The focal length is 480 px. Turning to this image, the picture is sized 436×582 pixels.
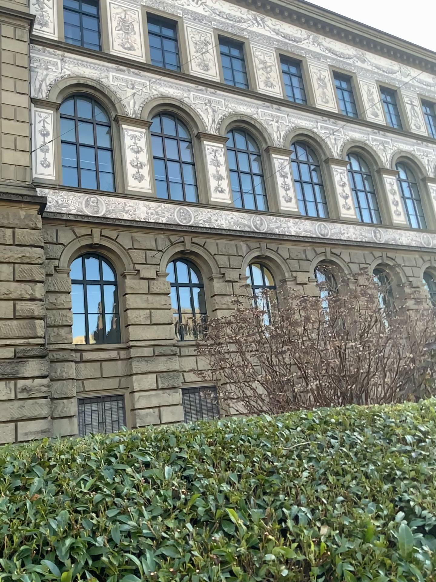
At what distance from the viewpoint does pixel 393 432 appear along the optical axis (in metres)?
2.19

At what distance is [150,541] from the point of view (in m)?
1.31

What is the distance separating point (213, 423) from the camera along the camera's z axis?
2268mm

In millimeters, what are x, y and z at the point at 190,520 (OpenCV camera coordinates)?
(-78, 701, 1435)

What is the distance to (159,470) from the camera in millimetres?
1679

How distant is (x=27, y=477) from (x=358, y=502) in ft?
3.55

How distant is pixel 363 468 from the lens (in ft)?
6.02

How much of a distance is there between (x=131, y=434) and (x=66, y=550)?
825 millimetres

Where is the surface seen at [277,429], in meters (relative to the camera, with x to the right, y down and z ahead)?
(0.27, 0.65, 2.17)

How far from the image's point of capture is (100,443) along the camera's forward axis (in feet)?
6.14

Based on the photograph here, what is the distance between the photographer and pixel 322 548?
1.37 metres

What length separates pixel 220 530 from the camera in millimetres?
1417

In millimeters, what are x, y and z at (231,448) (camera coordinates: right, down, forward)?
(58, 650, 1925)

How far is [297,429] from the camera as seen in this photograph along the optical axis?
2.18m
